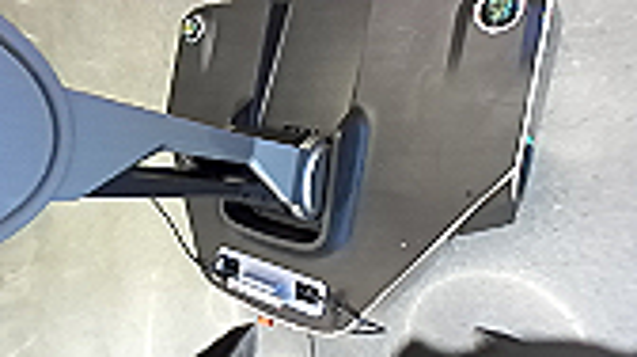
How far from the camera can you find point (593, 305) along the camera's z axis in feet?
2.007

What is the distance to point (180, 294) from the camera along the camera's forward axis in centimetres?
117.9

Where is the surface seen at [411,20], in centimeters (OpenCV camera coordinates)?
(13.1, -21.9, 47.6)

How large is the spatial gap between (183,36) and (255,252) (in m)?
0.457

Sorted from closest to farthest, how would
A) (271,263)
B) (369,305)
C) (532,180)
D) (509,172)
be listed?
(509,172), (369,305), (271,263), (532,180)

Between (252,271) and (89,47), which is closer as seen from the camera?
(252,271)

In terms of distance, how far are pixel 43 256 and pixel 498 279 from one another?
1.967 metres

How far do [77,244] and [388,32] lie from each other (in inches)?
63.46

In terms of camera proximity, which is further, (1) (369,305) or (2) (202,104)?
(2) (202,104)

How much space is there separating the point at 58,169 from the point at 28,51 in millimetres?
64

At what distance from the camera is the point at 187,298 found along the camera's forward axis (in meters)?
1.160

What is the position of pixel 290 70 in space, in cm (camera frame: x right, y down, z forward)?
(-4.9, -19.4, 61.4)

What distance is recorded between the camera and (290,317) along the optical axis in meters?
0.543

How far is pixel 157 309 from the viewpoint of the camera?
124.7cm

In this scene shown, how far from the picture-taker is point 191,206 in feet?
2.171

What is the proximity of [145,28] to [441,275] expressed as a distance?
1.176 meters

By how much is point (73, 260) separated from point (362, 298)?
1.561 meters

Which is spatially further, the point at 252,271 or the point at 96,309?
the point at 96,309

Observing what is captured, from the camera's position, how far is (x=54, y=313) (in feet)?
5.383

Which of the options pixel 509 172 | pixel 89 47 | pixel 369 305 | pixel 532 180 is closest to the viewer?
pixel 509 172

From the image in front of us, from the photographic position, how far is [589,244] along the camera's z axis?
1.998 feet

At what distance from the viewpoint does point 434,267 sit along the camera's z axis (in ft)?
2.360

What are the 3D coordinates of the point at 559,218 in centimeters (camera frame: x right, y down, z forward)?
(44.4, 7.4, 62.8)
